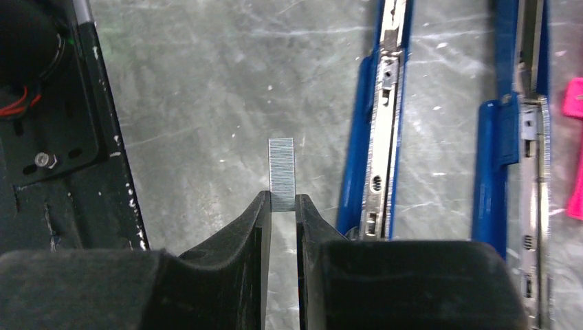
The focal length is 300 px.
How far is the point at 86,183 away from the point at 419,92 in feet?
0.825

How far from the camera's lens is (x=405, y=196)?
20.3cm

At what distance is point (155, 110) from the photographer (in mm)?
225

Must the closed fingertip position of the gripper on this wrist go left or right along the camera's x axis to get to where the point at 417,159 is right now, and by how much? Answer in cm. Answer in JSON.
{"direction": "right", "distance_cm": 8.9}

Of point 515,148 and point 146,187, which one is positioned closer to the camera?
point 515,148

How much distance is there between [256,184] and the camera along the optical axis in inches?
8.31

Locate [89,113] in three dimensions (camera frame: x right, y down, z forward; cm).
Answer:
(-15.3, -3.7, 21.7)

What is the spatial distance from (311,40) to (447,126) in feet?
0.386

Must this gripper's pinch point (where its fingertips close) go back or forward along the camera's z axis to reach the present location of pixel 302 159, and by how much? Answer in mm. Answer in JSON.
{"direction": "forward", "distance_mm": 62}

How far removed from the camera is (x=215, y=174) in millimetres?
214

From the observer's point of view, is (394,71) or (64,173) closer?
(394,71)

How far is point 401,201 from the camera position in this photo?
20.3 centimetres

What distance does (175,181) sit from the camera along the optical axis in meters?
0.215

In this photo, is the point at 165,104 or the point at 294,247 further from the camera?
the point at 165,104

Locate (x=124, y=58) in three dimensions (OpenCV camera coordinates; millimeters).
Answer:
(-136, -83, 234)

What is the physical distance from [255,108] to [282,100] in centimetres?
2.1

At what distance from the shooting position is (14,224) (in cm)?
21.2

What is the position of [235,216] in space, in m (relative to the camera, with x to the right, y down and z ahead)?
(-0.043, 0.037, 0.208)

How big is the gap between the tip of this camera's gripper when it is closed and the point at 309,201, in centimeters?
2.0

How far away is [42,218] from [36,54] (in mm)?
115

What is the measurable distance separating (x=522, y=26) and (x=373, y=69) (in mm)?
101

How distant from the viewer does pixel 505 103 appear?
0.186 m

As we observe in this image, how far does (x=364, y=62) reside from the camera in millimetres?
213

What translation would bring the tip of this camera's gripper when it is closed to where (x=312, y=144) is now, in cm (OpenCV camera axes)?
(1.7, -3.2, 6.4)

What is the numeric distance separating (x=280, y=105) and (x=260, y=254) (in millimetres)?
144

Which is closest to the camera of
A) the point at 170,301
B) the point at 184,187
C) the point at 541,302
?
the point at 170,301

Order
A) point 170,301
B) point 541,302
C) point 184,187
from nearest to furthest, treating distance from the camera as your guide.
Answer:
1. point 170,301
2. point 541,302
3. point 184,187
